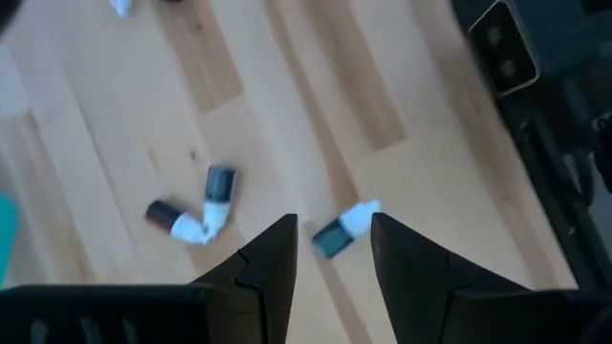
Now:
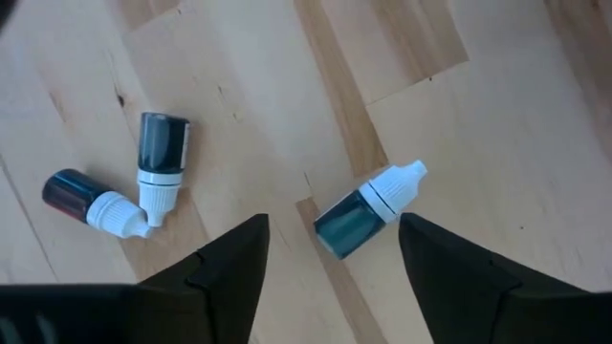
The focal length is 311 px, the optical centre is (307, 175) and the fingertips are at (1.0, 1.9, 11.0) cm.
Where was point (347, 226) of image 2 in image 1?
[332, 239]
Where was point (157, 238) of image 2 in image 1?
[212, 245]
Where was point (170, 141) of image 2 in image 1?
[226, 185]
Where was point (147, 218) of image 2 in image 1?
[207, 231]
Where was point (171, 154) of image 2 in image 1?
[226, 192]
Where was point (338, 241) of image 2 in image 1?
[326, 248]
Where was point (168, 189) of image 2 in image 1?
[222, 214]
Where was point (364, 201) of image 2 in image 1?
[343, 223]
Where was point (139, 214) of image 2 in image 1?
[202, 229]
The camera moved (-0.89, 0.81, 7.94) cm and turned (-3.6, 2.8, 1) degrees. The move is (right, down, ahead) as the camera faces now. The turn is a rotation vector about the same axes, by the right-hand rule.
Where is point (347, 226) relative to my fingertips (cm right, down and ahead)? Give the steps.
Match in image 1: (332, 239)
Lens distortion: small
Corrected for the turn = (332, 239) rotated by (3.6, -2.8, -1) degrees = (317, 218)
Shift in x = 317 − 347 = -30 px
Pixels from centre = 317 − 307 = 10 px
Depth = (focal length × move right − pixels from centre × move ahead) / shift = (311 × (-0.89) − 10 × 7.94) / (-30) = (-276.79 − 79.4) / (-30) = -356.19 / (-30) = 11.9 cm
Right of the camera = (x − centre x) × depth / focal length = (347 − 307) × 11.9 / 311 = 1.5 cm
Down from the camera = (y − centre y) × depth / focal length = (226 − 175) × 11.9 / 311 = 2.0 cm
Offset = (right, down, depth) − fingertips = (1.5, 2.0, 11.9) − (1.0, 1.9, 11.0) = (0.5, 0.1, 0.9) cm
If I closed now, would that point be between the fingertips? maybe
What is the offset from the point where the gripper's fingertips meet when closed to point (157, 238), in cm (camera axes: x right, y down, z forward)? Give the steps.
Match in image 1: (212, 245)
Lens distortion: small
Corrected for the turn = (212, 245) rotated by (3.6, -2.8, -1) degrees = (197, 227)
Shift in x = 197 − 157 = 40 px
Pixels from centre = 197 − 307 = -110 px
Depth = (focal length × move right − pixels from centre × move ahead) / shift = (311 × (-0.89) − (-110) × 7.94) / 40 = (-276.79 − (-873.4)) / 40 = 596.61 / 40 = 14.9 cm
Right of the camera = (x − centre x) × depth / focal length = (157 − 307) × 14.9 / 311 = -7.2 cm
Down from the camera = (y − centre y) × depth / focal length = (238 − 175) × 14.9 / 311 = 3.0 cm
Offset = (right, down, depth) − fingertips = (-7.2, 3.0, 14.9) − (1.0, 1.9, 11.0) = (-8.2, 1.1, 3.9) cm
If I closed now, would that point be between the fingertips? no
